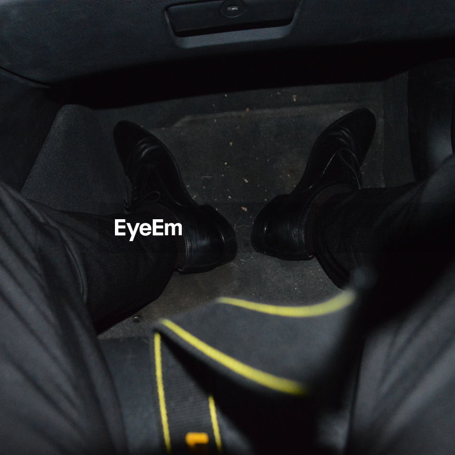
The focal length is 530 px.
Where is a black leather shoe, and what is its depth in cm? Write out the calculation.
Location: (172, 200)
Edges: (116, 126), (222, 264)
Span in pixels = sqrt((222 - 116)**2 + (264 - 126)**2) = 174 px
Actual span ~ 27.0 cm
Distance = focal length * actual span / span in pixels = 530 * 27.0 / 174 = 82.2 cm
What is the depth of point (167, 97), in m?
0.861
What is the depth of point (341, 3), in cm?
52.2
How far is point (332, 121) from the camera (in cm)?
85.8
